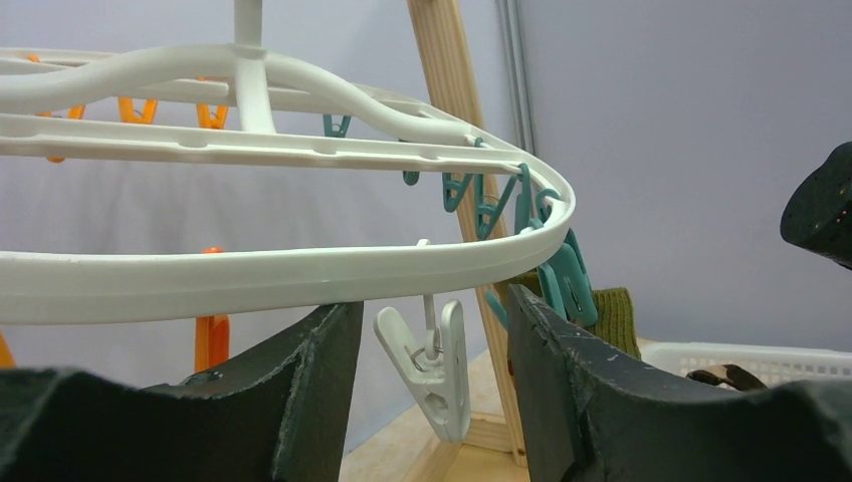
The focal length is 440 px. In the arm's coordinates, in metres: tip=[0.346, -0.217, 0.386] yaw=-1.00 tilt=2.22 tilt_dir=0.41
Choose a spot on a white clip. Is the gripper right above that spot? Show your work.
White clip: pixel (430, 364)
Spot straight below the gripper: (449, 374)
Error right in the image ≈ -0.006 m
Error up in the image ≈ 0.000 m
Image right, in the arm's axes = (cos(yaw), sin(yaw)) = (cos(-1.00), sin(-1.00)) = (0.540, -0.841)
Image up, in the arm's axes = (-sin(yaw), cos(yaw)) = (0.841, 0.540)
Move = error right · image right + error up · image up = -0.006 · (0.540, -0.841) + 0.000 · (0.841, 0.540) = (-0.003, 0.005) m
Target = tip + move = (0.346, -0.217) + (-0.003, 0.005) = (0.343, -0.212) m
Distance to move = √((-0.003)² + 0.005²) = 0.006 m
Lined up (within 0.02 m)? 0.006 < 0.02, so yes
